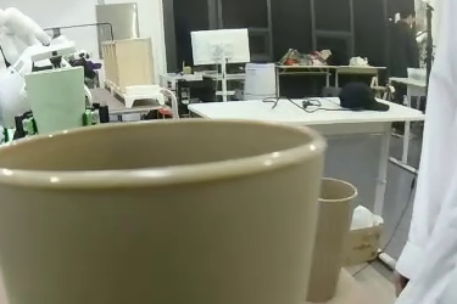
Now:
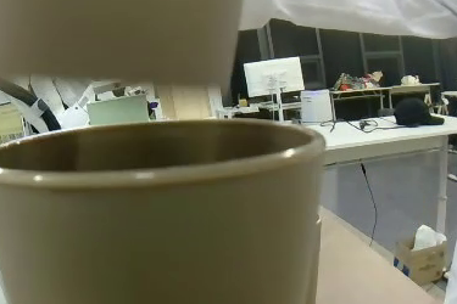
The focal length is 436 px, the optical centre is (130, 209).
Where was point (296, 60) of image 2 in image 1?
[245, 32]
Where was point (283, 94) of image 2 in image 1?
[228, 64]
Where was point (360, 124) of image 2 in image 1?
[302, 103]
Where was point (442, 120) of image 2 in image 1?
[387, 107]
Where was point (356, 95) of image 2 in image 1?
[302, 71]
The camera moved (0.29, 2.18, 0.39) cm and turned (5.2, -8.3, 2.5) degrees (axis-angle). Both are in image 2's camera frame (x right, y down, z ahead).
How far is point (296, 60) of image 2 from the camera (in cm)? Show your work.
Same point in image 1: (245, 32)
Lens distortion: too large to triangulate
Depth ≈ 490.6 cm
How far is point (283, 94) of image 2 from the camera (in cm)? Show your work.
Same point in image 1: (228, 64)
Lens distortion: too large to triangulate
Depth ≈ 509.3 cm
